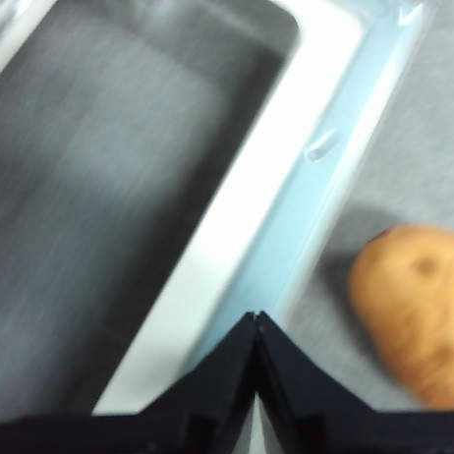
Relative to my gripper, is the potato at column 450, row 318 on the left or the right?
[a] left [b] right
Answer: b
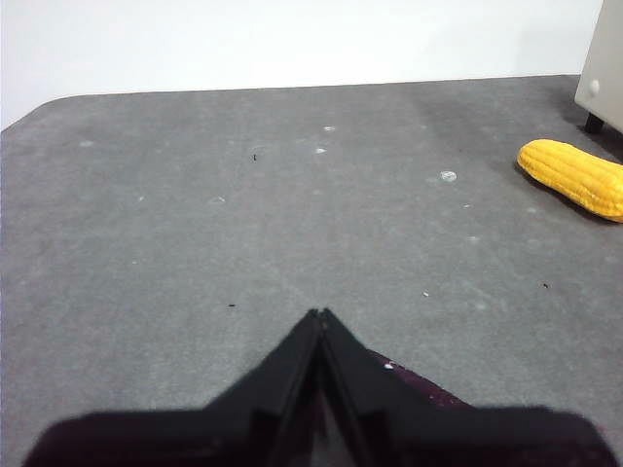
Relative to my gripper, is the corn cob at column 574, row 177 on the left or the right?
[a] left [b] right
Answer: b
